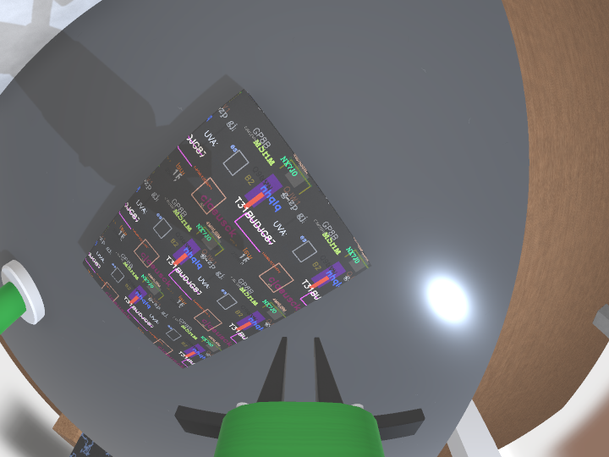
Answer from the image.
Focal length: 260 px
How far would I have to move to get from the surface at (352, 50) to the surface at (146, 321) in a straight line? 24.7 cm
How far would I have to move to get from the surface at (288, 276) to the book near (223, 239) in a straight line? 4.6 cm
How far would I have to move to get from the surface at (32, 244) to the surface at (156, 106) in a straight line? 22.8 cm
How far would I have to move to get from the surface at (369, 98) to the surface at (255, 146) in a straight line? 7.5 cm
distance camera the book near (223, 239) The book near (223, 239) sits about 15.0 cm away.
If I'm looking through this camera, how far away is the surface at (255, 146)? Estimated at 13.2 cm.
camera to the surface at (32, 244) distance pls I'd say 16.7 cm.
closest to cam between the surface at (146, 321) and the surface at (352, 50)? The surface at (352, 50) sits closer.
